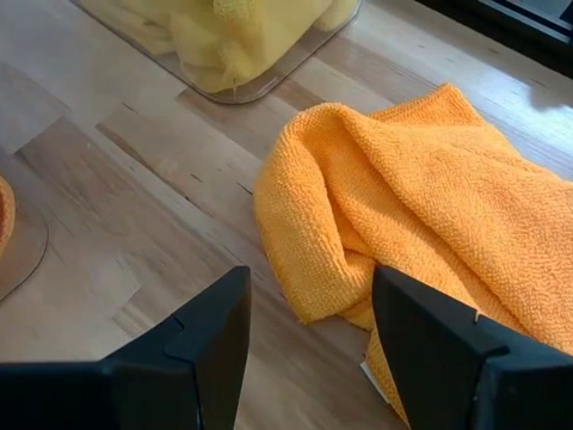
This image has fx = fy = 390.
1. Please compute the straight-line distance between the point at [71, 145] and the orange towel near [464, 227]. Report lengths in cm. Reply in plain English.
The orange towel near [464, 227] lies at a distance from the point at [71, 145] of about 22.0 centimeters.
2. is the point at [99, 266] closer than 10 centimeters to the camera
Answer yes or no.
No.
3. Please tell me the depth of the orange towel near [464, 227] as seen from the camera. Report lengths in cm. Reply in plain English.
The estimated depth of the orange towel near [464, 227] from the camera is 17.0 centimeters.
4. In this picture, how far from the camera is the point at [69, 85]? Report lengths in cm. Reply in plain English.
The estimated depth of the point at [69, 85] from the camera is 24.7 centimeters.
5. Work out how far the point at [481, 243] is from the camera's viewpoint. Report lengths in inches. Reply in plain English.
The point at [481, 243] has a depth from the camera of 6.6 inches.
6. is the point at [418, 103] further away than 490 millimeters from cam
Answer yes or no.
No.
